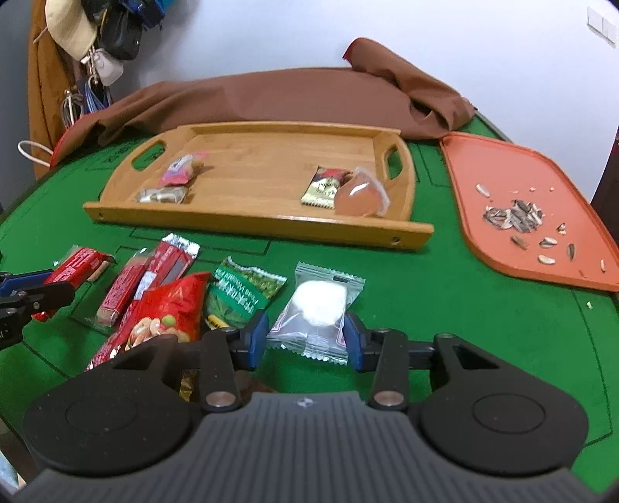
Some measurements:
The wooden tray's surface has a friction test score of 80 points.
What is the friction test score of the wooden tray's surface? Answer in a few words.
80 points
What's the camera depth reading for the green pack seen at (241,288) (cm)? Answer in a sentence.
That's 19.1 cm.
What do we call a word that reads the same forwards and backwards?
It is called a palindrome.
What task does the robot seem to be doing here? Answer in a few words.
Sorting wrapped snacks
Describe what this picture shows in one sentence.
A black gripper is over a green table with wrapped snacks on it, in front of a wooden tray holding a few more and an orange tray with seed shells on it.
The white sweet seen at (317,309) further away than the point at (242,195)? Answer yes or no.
No
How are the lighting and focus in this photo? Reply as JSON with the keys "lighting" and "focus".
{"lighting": "bright and even", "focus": "mostly sharp"}
